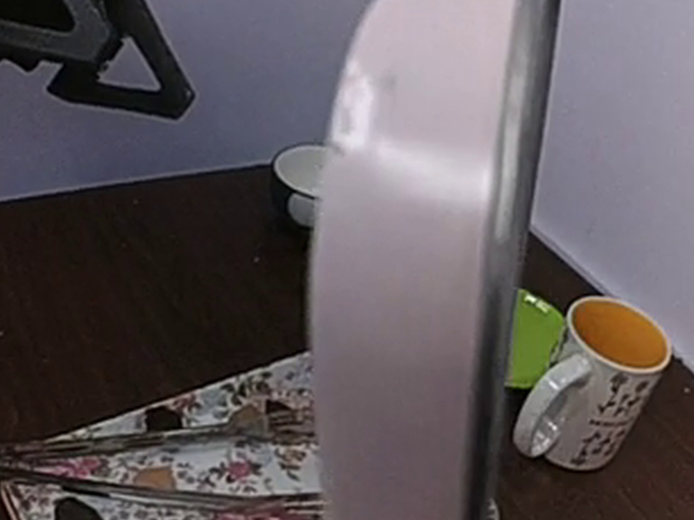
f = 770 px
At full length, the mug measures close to 14.2 centimeters.
